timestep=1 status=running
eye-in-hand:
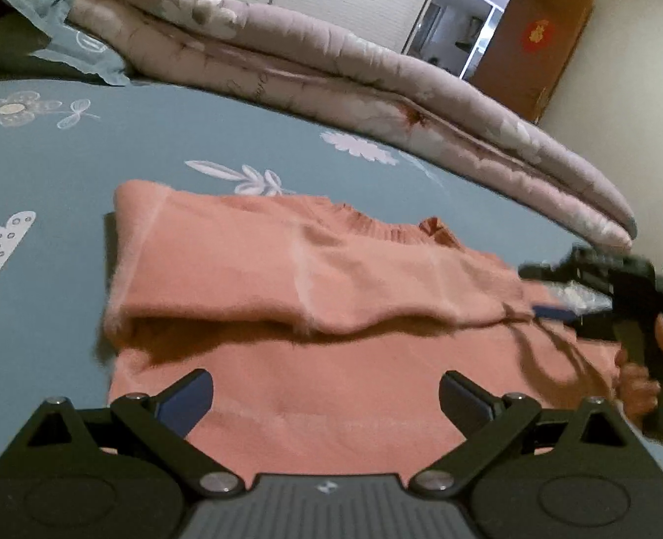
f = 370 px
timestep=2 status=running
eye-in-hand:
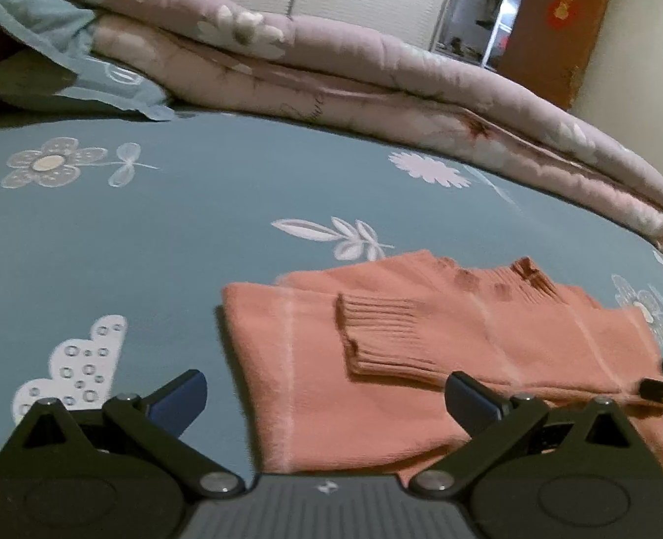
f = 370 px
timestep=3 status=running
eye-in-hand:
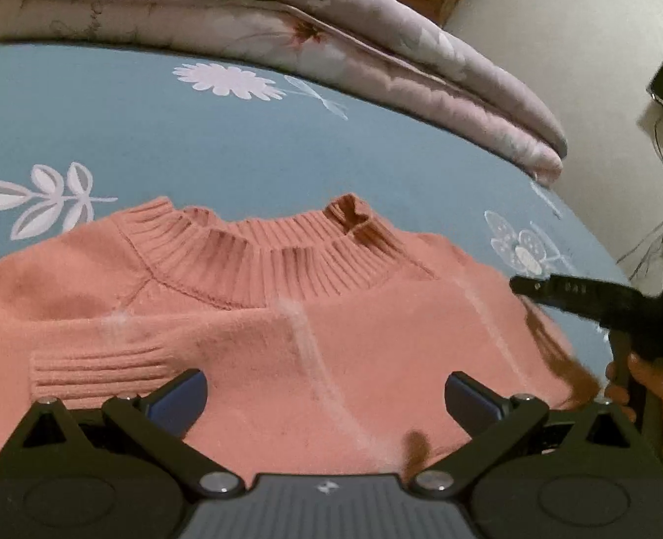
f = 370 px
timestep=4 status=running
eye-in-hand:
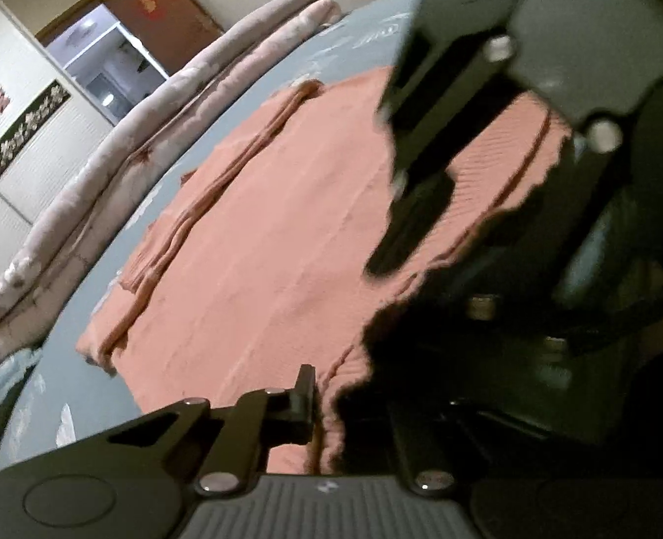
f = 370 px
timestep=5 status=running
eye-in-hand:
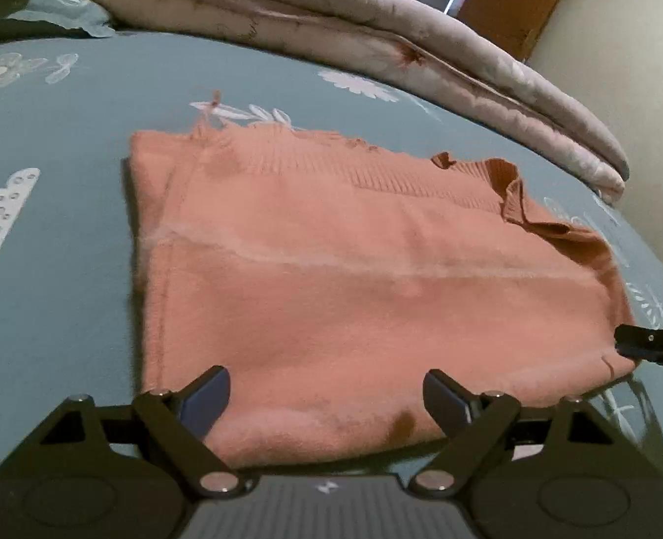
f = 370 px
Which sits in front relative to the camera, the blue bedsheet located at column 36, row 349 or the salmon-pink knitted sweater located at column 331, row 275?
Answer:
The closer one is the blue bedsheet.
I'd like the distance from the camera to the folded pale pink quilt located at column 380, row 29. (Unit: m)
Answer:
About 0.601 meters from the camera.
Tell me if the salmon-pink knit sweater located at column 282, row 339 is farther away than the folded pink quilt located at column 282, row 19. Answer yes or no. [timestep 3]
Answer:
No.
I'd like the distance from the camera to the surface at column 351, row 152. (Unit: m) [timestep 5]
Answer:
0.322 meters, roughly.
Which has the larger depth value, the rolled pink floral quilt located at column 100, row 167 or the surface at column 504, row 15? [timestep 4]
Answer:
That would be the rolled pink floral quilt located at column 100, row 167.
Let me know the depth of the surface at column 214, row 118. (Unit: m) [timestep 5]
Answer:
Close to 0.319 meters.
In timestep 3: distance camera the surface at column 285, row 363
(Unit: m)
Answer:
Roughly 0.152 meters from the viewpoint.
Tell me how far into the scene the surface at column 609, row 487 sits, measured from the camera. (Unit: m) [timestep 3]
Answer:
Estimated at 0.043 meters.
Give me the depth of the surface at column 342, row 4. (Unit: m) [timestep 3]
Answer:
Depth: 0.458 meters.
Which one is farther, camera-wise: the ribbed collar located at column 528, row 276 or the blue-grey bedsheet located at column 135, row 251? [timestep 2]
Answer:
The farther one is the ribbed collar.
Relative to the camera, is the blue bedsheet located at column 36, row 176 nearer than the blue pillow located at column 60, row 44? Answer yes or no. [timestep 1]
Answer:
Yes.
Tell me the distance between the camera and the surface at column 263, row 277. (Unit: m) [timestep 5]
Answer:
Somewhere near 0.181 meters.
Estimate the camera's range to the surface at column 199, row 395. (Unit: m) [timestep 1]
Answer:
Looks like 0.112 meters.
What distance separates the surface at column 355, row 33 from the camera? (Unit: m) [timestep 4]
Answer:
Approximately 0.723 meters.
